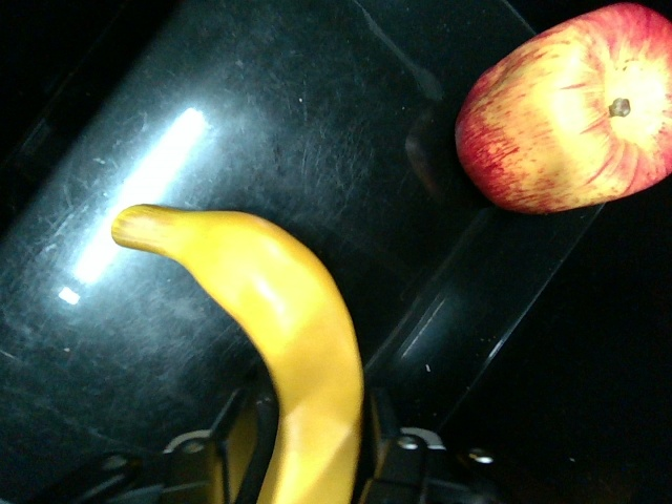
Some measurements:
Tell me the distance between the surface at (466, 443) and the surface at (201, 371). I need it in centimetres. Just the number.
12.3
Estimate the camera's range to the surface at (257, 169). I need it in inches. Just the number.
6.7
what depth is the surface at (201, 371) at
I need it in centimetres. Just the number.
17.6
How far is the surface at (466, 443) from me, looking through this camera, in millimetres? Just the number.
183
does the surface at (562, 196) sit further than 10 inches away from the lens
Nope.
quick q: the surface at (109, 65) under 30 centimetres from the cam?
Yep.
